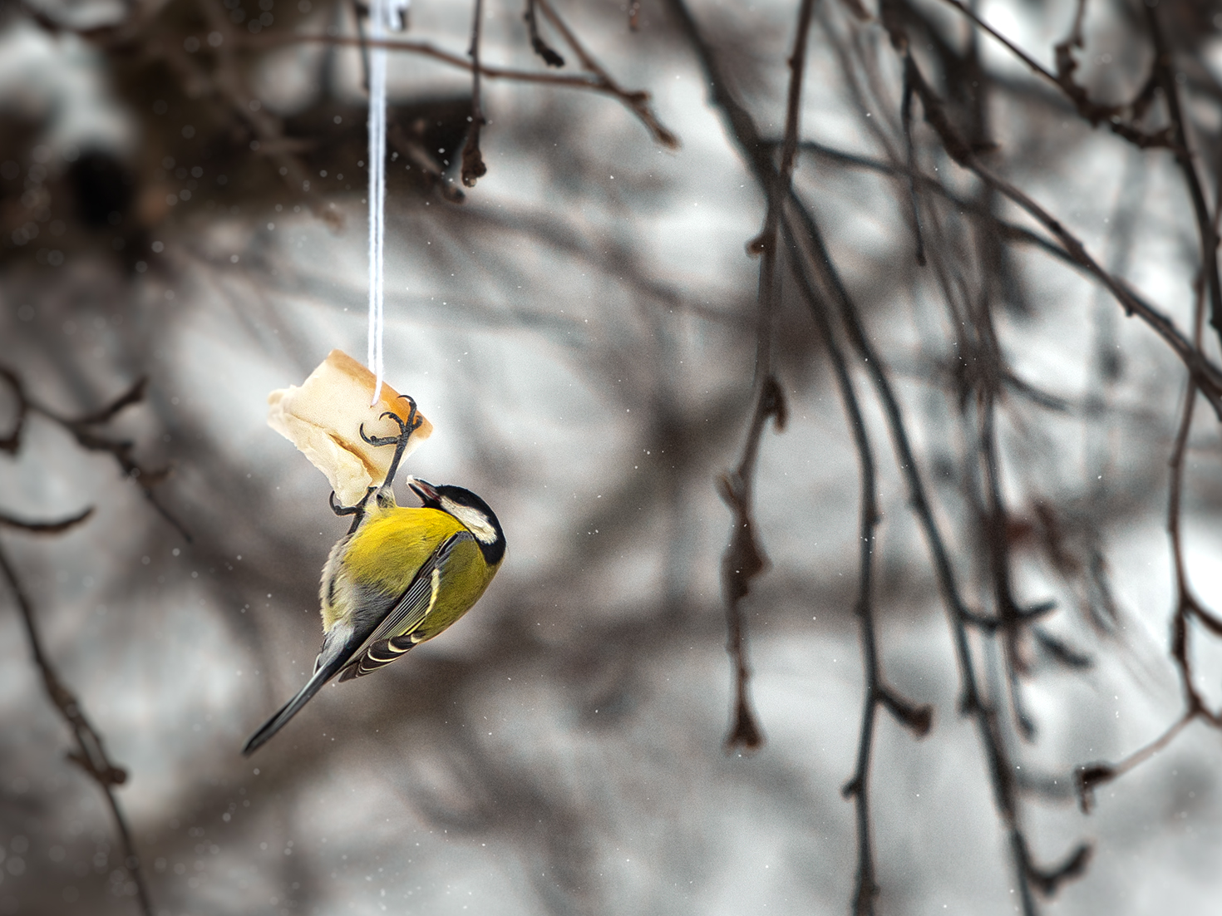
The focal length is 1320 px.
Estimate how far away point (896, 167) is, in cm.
57.6
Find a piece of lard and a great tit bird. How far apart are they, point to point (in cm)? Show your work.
Piece of lard: pixel (344, 424), depth ≈ 48.9 cm
Great tit bird: pixel (396, 582), depth ≈ 47.8 cm
Offset across the image ≈ 6.2 cm
Depth offset = 48.9 − 47.8 = 1.1 cm
Distance = √(offset across the image² + depth offset²) = √(6.2² + 1.1²) = 6.3 cm
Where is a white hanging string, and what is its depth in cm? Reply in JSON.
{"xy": [377, 119], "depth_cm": 53.2}
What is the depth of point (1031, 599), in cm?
59.8
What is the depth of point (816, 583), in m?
0.578
